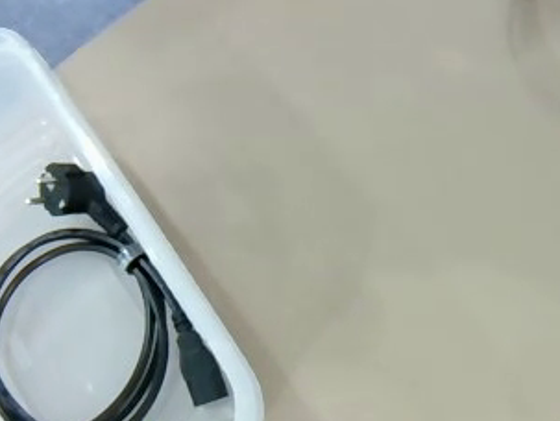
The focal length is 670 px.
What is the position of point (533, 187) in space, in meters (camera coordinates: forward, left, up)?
(0.439, -0.174, 0.018)

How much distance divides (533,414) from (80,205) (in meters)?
0.330

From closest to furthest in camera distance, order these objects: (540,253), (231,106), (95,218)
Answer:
(540,253) → (95,218) → (231,106)

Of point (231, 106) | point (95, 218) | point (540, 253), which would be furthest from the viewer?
point (231, 106)

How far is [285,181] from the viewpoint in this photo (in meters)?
0.472

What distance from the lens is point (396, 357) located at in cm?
41.8

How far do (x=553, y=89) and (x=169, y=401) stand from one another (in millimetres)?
353

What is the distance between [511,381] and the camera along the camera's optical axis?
400 millimetres

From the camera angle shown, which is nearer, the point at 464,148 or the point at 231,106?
the point at 464,148

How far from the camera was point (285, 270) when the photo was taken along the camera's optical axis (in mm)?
451

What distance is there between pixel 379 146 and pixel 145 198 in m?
0.174

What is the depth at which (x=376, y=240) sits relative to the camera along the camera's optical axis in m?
0.446

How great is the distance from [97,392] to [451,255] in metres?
0.261

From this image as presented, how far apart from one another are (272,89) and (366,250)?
5.67 inches

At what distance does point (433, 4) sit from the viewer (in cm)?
50.0

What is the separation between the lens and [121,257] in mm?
450

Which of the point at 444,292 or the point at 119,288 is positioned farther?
the point at 119,288

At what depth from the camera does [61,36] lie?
173.8cm

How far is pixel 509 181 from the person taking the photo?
0.443 meters

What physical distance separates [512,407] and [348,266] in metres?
0.143

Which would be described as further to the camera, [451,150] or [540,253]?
[451,150]

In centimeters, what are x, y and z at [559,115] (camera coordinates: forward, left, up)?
(45.3, -20.0, 7.2)

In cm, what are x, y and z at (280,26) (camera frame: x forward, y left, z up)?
(51.6, 0.2, 14.5)
